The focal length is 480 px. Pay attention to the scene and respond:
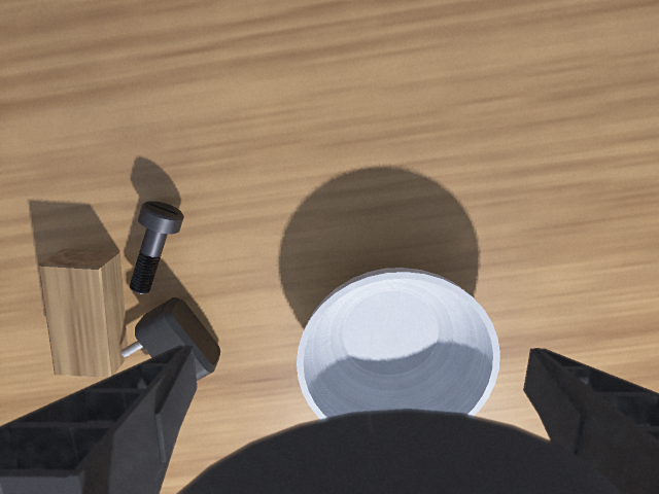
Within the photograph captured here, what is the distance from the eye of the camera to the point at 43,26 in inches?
7.94

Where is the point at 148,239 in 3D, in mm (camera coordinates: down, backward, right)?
(-4, -217, -82)

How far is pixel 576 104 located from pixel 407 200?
0.08 meters

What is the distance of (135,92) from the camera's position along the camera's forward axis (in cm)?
21.0

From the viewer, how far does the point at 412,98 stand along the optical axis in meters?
0.21

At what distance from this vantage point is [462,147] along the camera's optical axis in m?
0.22

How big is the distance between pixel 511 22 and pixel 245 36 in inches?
4.40

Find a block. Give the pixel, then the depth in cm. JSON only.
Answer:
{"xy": [84, 312], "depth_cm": 22.0}

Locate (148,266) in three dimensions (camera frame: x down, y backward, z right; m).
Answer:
(0.009, -0.222, -0.084)

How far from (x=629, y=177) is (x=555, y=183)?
0.03 metres

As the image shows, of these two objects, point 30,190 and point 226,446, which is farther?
point 226,446

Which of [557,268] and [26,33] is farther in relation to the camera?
[557,268]

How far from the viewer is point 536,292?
239 millimetres

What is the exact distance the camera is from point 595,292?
23.9 cm

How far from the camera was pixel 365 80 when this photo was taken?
208 millimetres

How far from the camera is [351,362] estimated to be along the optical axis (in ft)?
0.81

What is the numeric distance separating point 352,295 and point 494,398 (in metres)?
0.10

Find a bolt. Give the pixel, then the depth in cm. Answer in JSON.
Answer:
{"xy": [153, 241], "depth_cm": 21.7}

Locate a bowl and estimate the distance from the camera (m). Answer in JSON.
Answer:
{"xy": [397, 347], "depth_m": 0.245}

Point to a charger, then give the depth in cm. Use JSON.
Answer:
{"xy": [173, 332], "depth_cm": 22.3}

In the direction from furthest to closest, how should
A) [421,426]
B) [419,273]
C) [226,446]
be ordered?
[226,446] > [419,273] > [421,426]
